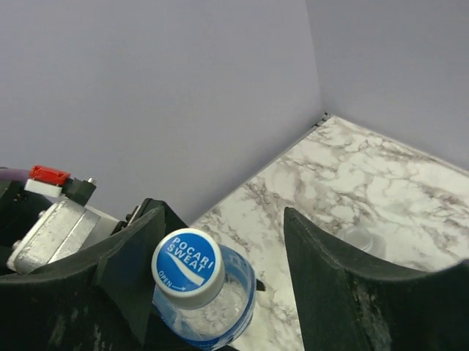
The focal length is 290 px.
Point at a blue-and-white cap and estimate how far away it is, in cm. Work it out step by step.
Location: (187, 267)
Endpoints: (178, 230), (197, 307)
Apparent span = √((197 − 178)² + (307 − 230)²) = 79 px
Physical span ≈ 3.1 cm
Depth = focal length × physical span / apparent span = 290 × 3.1 / 79 = 11.4 cm
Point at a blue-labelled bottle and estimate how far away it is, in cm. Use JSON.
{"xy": [206, 281], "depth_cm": 10.9}
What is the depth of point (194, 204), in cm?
82.0
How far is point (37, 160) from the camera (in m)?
0.542
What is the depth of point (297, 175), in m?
0.798
